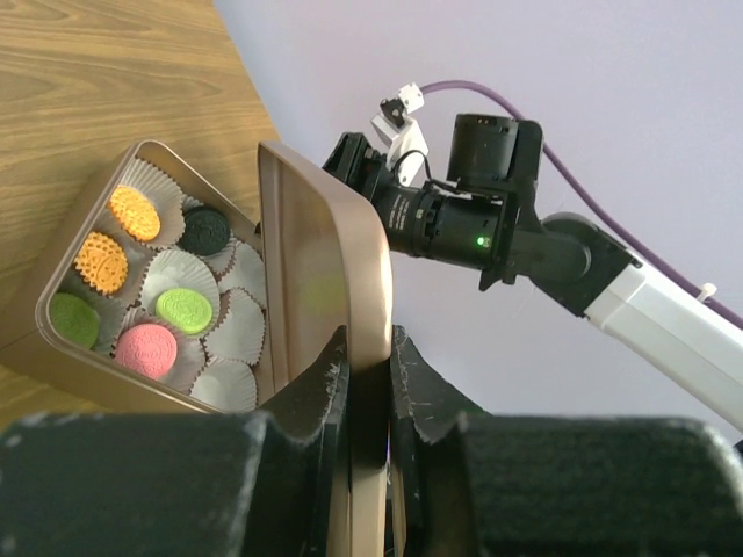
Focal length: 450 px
If the photo is cropped starting at the lower edge, would the orange cookie at [132, 209] be removed before the pink cookie at [148, 348]?
no
To drag the green cookie at [184, 308] away from the centre of the photo, which way should it be pulled, right or left?
left
